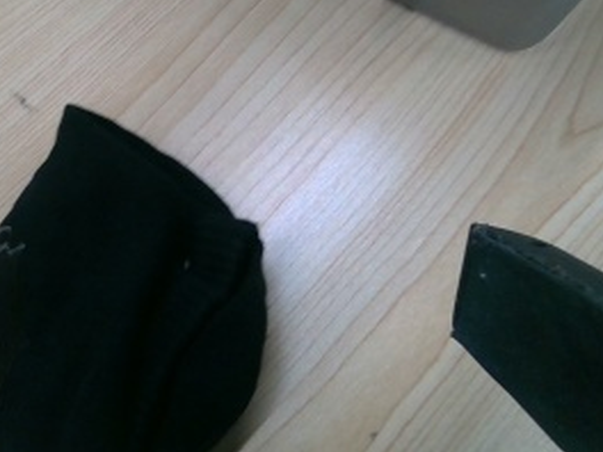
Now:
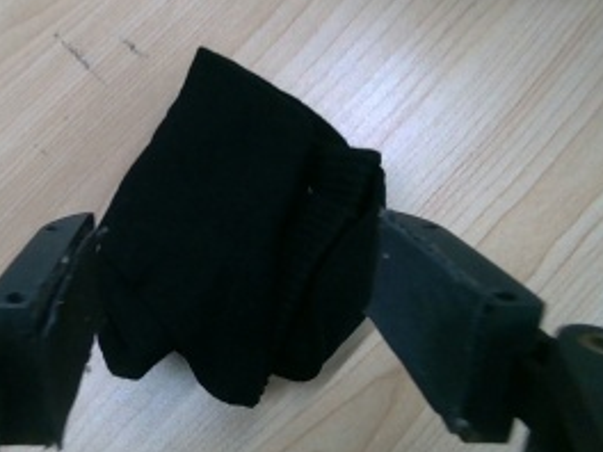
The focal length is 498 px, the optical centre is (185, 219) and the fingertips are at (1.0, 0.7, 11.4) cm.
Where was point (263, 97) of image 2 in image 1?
[134, 157]
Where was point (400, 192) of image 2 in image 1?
[295, 265]
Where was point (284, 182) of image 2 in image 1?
[155, 256]
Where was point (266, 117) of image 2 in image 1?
[134, 180]
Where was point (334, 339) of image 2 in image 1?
[197, 448]
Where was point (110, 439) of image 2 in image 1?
out of view
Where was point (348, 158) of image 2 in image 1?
[222, 230]
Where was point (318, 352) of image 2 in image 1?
out of view
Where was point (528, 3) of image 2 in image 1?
[429, 60]
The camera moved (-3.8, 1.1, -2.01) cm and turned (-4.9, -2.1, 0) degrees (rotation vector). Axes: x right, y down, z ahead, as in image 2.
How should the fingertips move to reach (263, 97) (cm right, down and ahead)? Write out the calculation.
Same point in image 1: (134, 157)
Lens distortion: small
With the camera's turn undone = (134, 157) rotated by (4.9, 2.1, 0) degrees = (152, 113)
Shift in x = 152 - 263 = -111 px
Pixels from centre = 152 - 185 = -33 px
Depth = (focal length * move right - pixels from centre * move ahead) / shift = (498 * (-3.8) - (-33) * (-2.01)) / (-111) = (-1892.4 - 66.33) / (-111) = -1958.73 / (-111) = 17.6 cm
Right of the camera = (x - centre x) * depth / focal length = (263 - 185) * 17.6 / 498 = 2.8 cm
Down from the camera = (y - centre y) * depth / focal length = (97 - 219) * 17.6 / 498 = -4.3 cm
From the fingertips = (right, down, depth) - fingertips = (2.8, -4.3, 17.6) - (1.0, 0.7, 11.4) = (1.8, -5.0, 6.2) cm
Between the fingers? no
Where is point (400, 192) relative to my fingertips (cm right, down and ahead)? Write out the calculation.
Same point in image 1: (295, 265)
Lens distortion: small
With the camera's turn undone = (295, 265) rotated by (4.9, 2.1, 0) degrees = (314, 222)
Shift in x = 314 - 400 = -86 px
Pixels from centre = 314 - 185 = 129 px
Depth = (focal length * move right - pixels from centre * move ahead) / shift = (498 * (-3.8) - 129 * (-2.01)) / (-86) = (-1892.4 - (-259.29)) / (-86) = -1633.11 / (-86) = 19.0 cm
Right of the camera = (x - centre x) * depth / focal length = (400 - 185) * 19.0 / 498 = 8.2 cm
Down from the camera = (y - centre y) * depth / focal length = (192 - 219) * 19.0 / 498 = -1.0 cm
From the fingertips = (right, down, depth) - fingertips = (8.2, -1.0, 19.0) - (1.0, 0.7, 11.4) = (7.2, -1.7, 7.6) cm
Between the fingers? no
